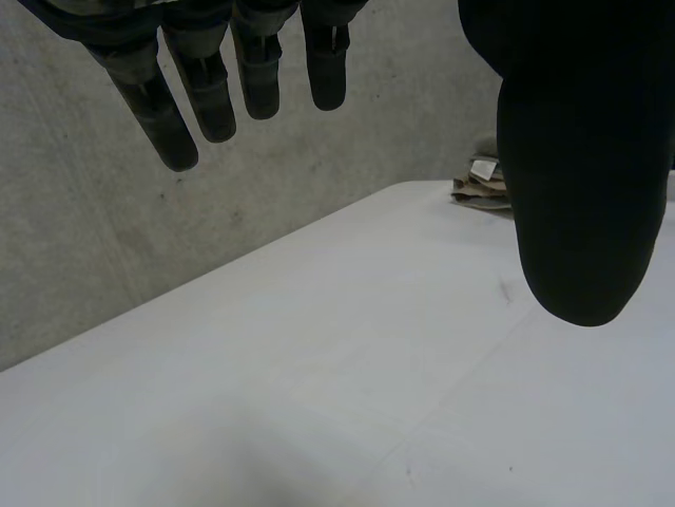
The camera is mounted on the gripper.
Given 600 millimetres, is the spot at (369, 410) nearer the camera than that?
Yes
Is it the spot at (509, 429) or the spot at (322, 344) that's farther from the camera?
spot at (322, 344)
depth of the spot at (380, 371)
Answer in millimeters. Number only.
350
